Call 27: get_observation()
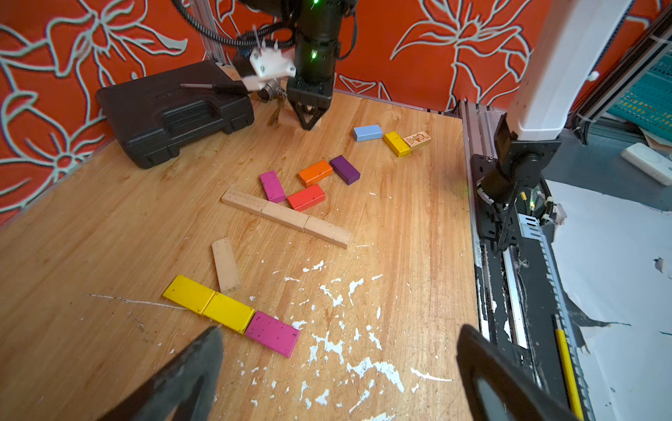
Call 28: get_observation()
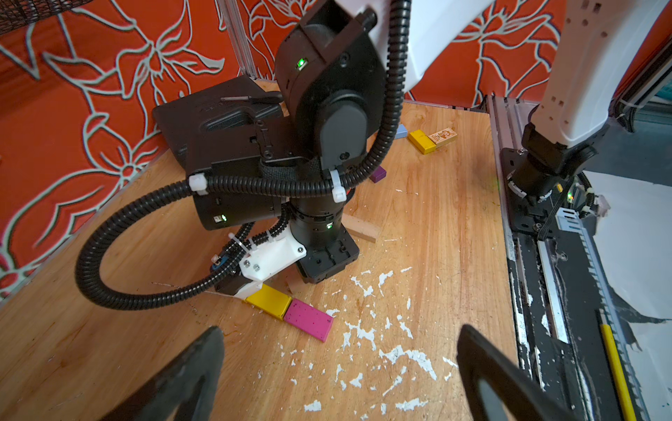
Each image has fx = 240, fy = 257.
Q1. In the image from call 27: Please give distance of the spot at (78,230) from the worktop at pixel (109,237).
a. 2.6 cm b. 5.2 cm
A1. b.

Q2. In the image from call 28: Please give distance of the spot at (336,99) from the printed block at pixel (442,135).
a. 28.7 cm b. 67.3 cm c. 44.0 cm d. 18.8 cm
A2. c.

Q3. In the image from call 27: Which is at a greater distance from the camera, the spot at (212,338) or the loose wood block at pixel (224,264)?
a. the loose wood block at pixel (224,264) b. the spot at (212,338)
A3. a.

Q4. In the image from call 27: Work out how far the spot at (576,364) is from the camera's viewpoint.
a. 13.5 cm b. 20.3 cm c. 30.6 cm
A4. c.

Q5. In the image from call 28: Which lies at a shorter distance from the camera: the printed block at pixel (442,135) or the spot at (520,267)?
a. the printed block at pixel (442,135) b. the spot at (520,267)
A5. b.

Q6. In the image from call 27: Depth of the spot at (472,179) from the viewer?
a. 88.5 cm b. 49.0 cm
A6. b.

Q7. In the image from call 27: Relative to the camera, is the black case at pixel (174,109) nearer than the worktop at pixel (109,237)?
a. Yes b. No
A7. b.

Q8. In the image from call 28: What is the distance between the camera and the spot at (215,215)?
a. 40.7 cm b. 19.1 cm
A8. b.

